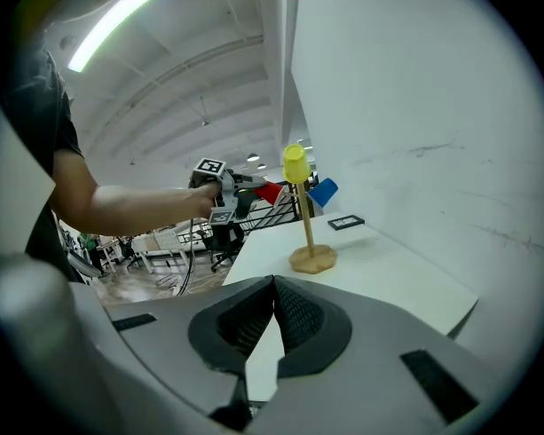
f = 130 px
1. Let me know the depth of the tree at (304, 221).
about 0.40 m
2. Looking at this photo, what's the depth of the point at (157, 271)?
about 2.17 m
3. At what distance from the camera does the point at (247, 247) appear?
about 0.66 m
4. Tell me how far into the scene the point at (218, 130) sits, measured from the camera.
about 3.83 m
5. Along the viewing direction, how far away is the point at (208, 257)?
about 2.39 m
6. farther from camera: the point at (218, 253) or the point at (366, 128)?
the point at (218, 253)
7. what's the real distance the tree at (304, 221) to the point at (247, 247)
about 0.37 m
